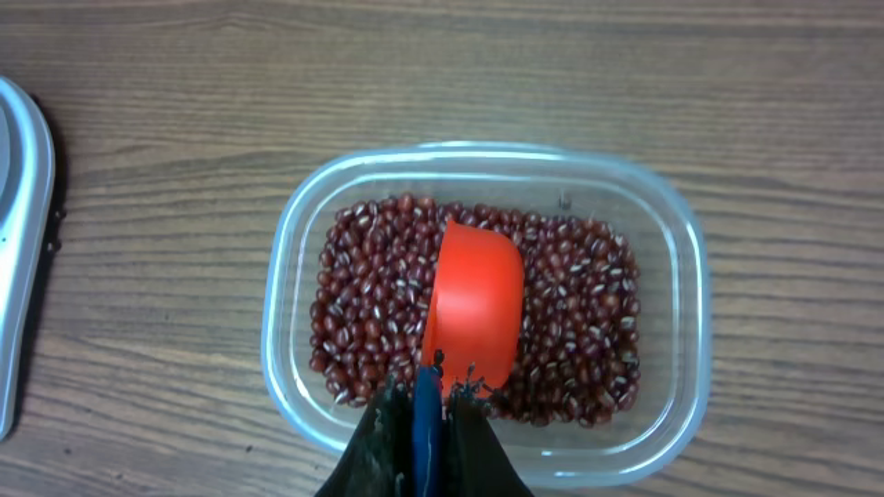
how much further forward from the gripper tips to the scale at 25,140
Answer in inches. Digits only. 7.3
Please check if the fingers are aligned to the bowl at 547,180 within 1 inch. no
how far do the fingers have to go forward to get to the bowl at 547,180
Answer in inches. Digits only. 3.7
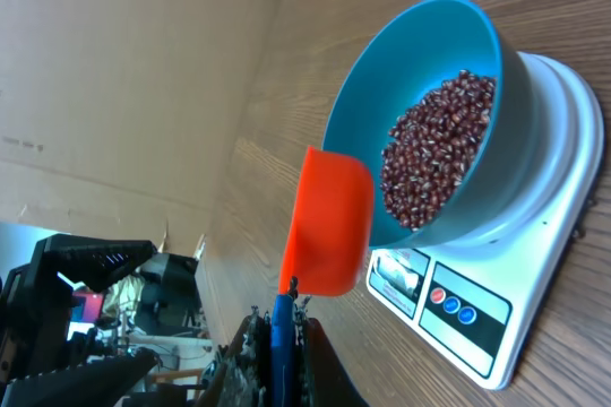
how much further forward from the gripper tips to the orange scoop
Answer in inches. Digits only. 1.9
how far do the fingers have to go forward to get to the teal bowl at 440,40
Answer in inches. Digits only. 8.4
